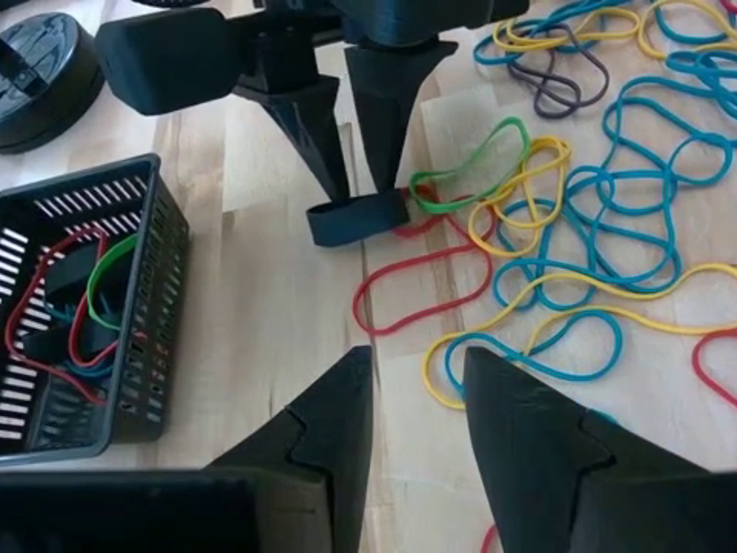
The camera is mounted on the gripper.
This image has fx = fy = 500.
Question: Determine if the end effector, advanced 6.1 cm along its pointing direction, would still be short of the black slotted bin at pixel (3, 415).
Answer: Yes.

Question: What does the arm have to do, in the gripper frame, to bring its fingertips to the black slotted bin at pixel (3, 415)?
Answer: 20.7 cm to the left; 10.0 cm down; 12.3 cm forward.

